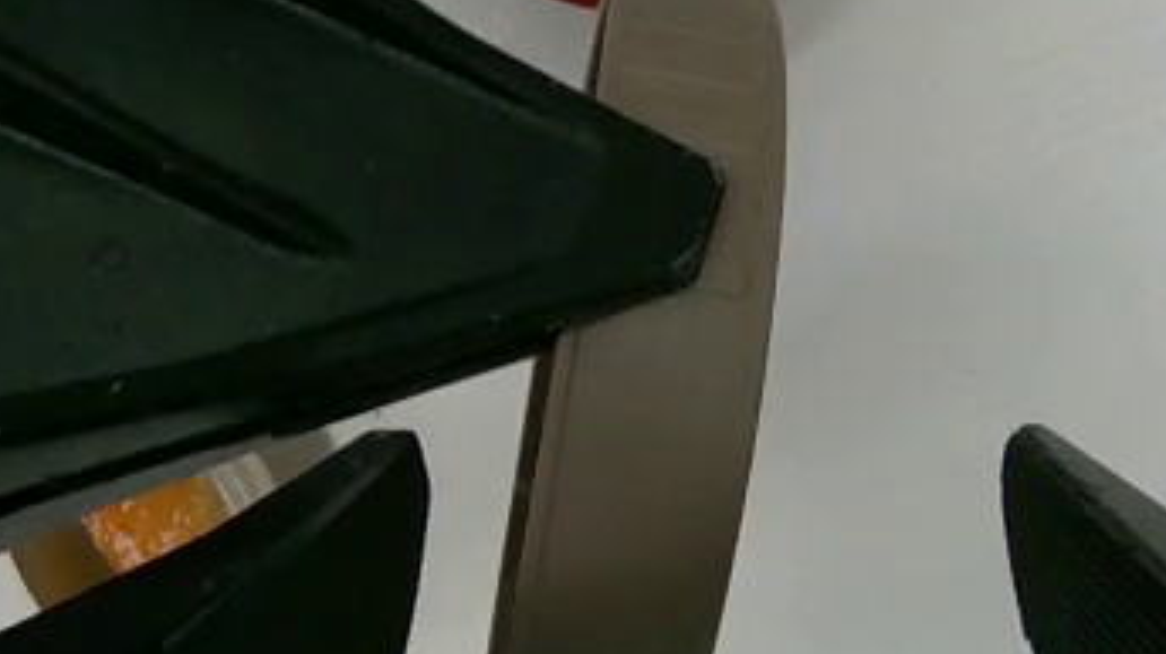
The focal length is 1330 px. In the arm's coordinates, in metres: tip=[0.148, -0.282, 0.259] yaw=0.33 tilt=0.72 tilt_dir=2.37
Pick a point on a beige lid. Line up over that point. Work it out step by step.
Beige lid: pixel (635, 455)
Going straight down, the gripper lands at: (703, 460)
Error right in the picture ≈ 0.003 m
Error up in the picture ≈ 0.009 m
Picture right, in the arm's axes = (cos(yaw), sin(yaw)) = (cos(0.33), sin(0.33)) = (0.946, 0.324)
Picture up, in the arm's axes = (-sin(yaw), cos(yaw)) = (-0.324, 0.946)
Move = error right × picture right + error up × picture up = 0.003 × (0.946, 0.324) + 0.009 × (-0.324, 0.946) = (0.000, 0.009) m
New position = tip + move = (0.148, -0.282) + (0.000, 0.009) = (0.148, -0.273) m
Length of the move = √(0.000² + 0.009²) = 0.009 m
Lined up to begin with (within 0.02 m)? 0.009 < 0.02, so yes
